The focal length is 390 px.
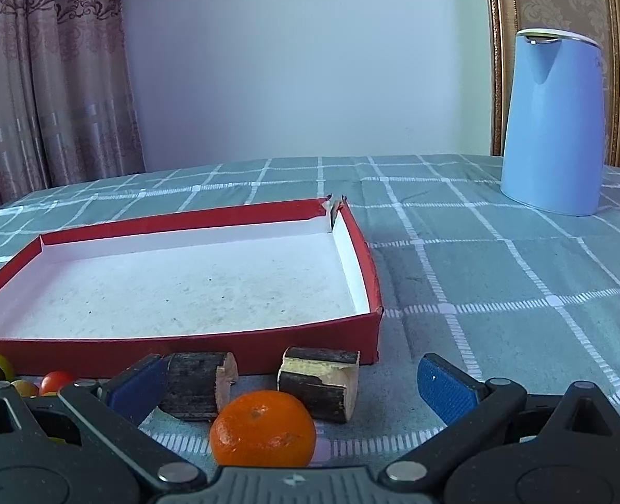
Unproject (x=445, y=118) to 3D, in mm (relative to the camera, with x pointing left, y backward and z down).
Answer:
(-407, -1066, -400)

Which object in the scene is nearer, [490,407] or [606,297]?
[490,407]

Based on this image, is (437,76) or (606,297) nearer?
(606,297)

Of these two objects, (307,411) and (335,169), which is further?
(335,169)

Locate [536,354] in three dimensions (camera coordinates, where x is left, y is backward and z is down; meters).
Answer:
(-0.144, -0.210, 0.064)

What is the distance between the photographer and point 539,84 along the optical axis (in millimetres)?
395

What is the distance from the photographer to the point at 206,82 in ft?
4.017

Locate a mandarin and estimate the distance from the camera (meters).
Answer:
[263,429], 0.145 meters

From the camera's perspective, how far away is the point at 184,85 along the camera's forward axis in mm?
1248

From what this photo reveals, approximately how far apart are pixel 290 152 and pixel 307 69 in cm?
28.3

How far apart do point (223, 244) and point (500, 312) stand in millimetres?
259

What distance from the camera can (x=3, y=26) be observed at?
2.243 ft

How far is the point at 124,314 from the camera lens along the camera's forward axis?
274mm

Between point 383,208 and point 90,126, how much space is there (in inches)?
48.00

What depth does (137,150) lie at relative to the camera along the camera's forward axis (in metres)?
1.399

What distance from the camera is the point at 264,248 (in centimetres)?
36.2

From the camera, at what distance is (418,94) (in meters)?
1.062

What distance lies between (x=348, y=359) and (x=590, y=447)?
0.435 feet
